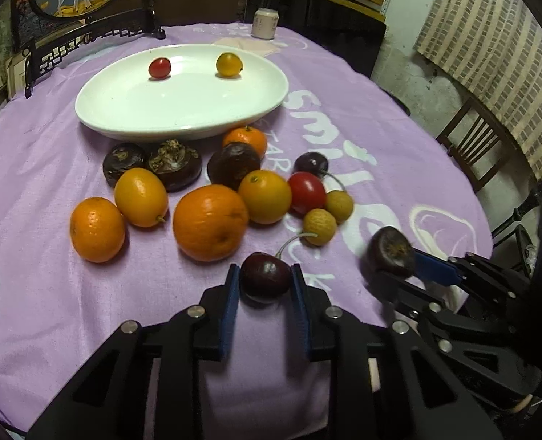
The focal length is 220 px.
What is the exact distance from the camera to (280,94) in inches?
8.14

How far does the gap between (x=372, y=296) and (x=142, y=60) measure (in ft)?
1.329

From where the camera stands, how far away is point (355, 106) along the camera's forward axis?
0.970 feet

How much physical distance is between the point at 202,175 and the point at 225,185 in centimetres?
3.3

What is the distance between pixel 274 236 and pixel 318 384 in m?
0.104

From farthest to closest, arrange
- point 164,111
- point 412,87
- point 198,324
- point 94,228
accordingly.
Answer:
1. point 412,87
2. point 164,111
3. point 94,228
4. point 198,324

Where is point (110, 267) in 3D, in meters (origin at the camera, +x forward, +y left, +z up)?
(0.115, 0.103, -0.032)

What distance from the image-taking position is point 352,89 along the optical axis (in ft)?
1.088

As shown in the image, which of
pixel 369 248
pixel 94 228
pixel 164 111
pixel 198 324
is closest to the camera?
pixel 198 324

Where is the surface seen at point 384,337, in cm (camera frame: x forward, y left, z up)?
(6.6, -4.2, -4.4)

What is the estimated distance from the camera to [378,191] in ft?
0.662

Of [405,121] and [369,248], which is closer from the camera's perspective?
[369,248]

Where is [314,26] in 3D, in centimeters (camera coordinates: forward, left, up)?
(160.3, -46.7, 196.6)

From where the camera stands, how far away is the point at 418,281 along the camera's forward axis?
151 mm

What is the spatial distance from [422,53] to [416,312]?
5.147ft

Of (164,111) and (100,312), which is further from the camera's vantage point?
(164,111)

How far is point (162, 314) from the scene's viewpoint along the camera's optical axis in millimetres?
110

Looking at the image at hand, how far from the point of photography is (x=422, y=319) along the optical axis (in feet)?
0.308

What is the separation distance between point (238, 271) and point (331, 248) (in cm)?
7.6

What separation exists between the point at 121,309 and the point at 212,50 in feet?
1.195

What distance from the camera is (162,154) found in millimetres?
145

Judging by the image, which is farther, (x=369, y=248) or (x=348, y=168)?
(x=348, y=168)

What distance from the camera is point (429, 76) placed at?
0.933 m
